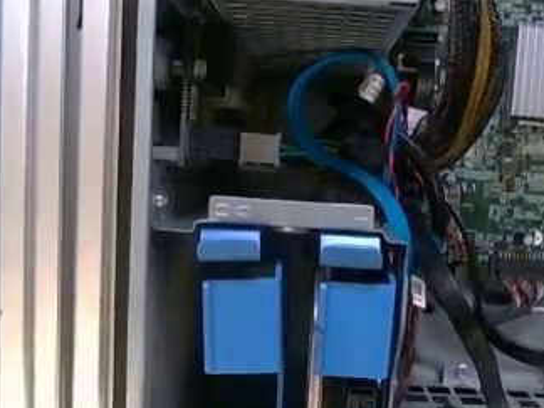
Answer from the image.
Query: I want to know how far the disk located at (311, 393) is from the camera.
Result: Looks like 18.6 centimetres.
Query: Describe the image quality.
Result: Slightly blurry and low-resolution.
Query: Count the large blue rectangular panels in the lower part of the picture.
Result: There are two large blue rectangular panels.
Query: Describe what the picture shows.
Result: The picture shows the inside of a computer case with blue plastic drive holders, several cables, and part of a green circuit board.
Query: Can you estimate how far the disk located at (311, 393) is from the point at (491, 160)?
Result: I get 16.8 centimetres.
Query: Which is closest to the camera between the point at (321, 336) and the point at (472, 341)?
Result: The point at (321, 336), I think.
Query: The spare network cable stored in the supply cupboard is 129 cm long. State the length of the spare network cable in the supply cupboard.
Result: The spare network cable is 129 cm long.
